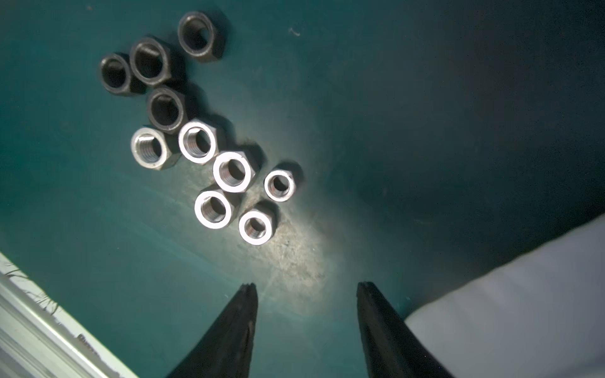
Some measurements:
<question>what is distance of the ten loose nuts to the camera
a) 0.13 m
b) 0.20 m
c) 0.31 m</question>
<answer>a</answer>
